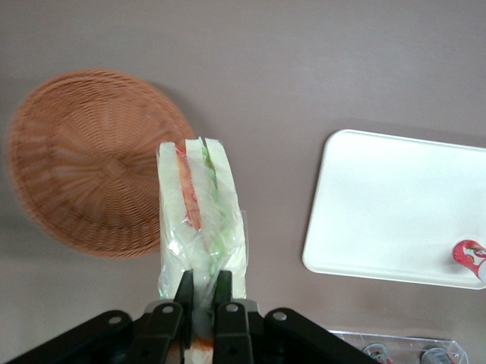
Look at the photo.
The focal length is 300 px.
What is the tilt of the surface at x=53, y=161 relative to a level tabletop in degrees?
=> 10
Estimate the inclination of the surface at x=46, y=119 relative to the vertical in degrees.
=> 37
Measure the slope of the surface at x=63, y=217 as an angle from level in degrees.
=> 59
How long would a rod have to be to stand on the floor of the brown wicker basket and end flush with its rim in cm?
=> 4.3
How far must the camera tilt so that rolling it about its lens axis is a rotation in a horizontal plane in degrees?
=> 15
